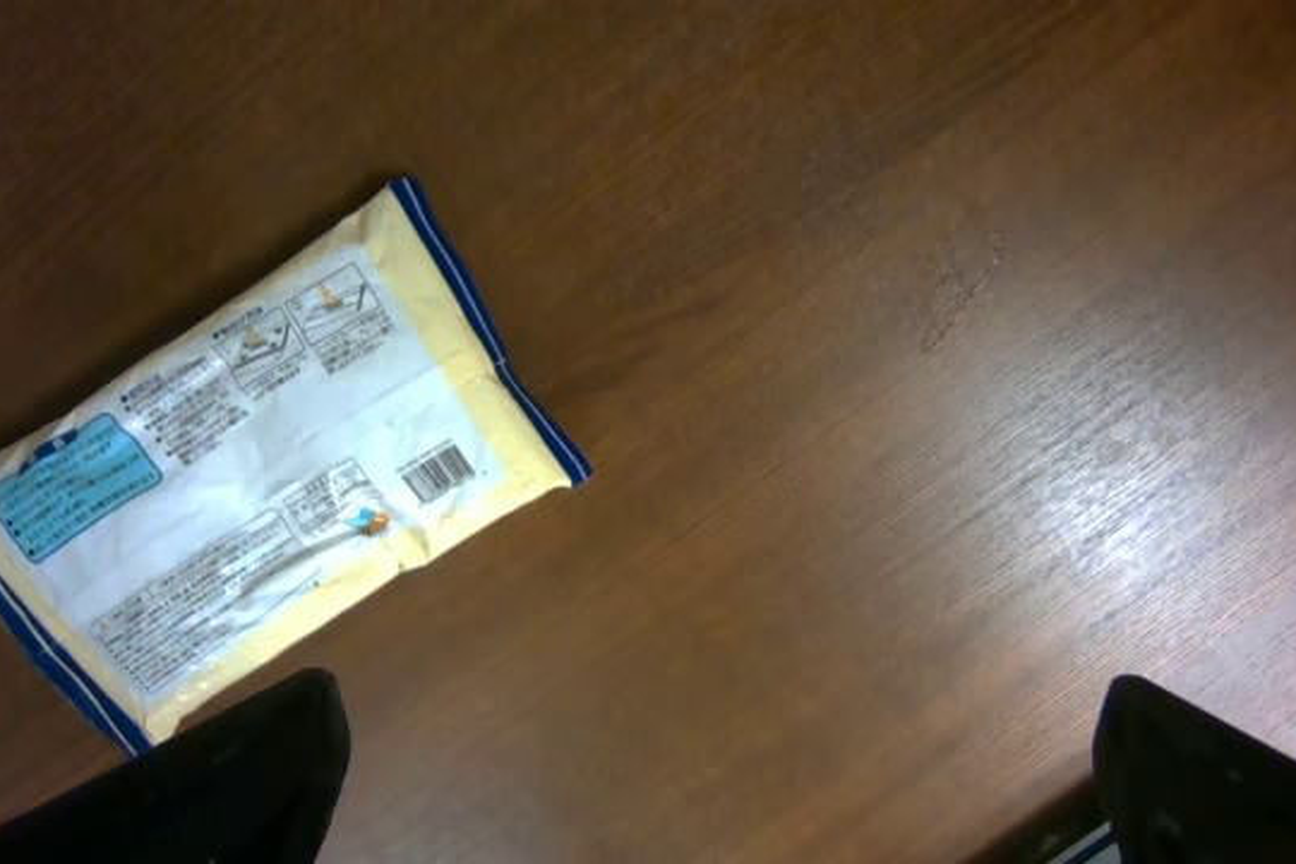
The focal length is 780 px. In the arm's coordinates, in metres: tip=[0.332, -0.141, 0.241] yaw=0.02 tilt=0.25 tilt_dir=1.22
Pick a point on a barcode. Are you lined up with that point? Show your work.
Barcode: pixel (445, 469)
Spot straight below the gripper: (667, 400)
Gap right in the picture ≈ -0.089 m
Gap up in the picture ≈ -0.022 m
Picture right, in the arm's axes = (cos(yaw), sin(yaw)) = (cos(0.02), sin(0.02)) = (1.000, 0.020)
Picture up, in the arm's axes = (-sin(yaw), cos(yaw)) = (-0.020, 1.000)
Move = gap right * picture right + gap up * picture up = -0.089 * (1.000, 0.020) + (-0.022) * (-0.020, 1.000) = (-0.089, -0.024) m
Goal = tip + move = (0.332, -0.141) + (-0.089, -0.024) = (0.243, -0.165) m
Distance to move = sqrt((-0.089)^2 + (-0.024)^2) = 0.092 m
Lined up (within 0.02 m)? 0.092 >= 0.02, so no
